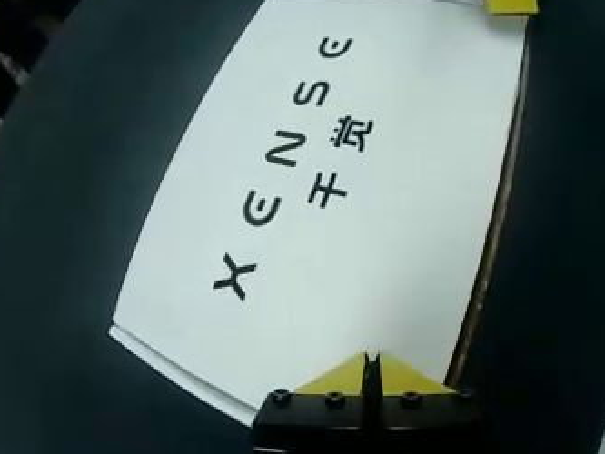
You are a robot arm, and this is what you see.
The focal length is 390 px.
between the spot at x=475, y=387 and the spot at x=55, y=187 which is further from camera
the spot at x=55, y=187
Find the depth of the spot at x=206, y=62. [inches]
about 10.2 inches
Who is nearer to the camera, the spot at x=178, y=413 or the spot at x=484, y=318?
the spot at x=484, y=318
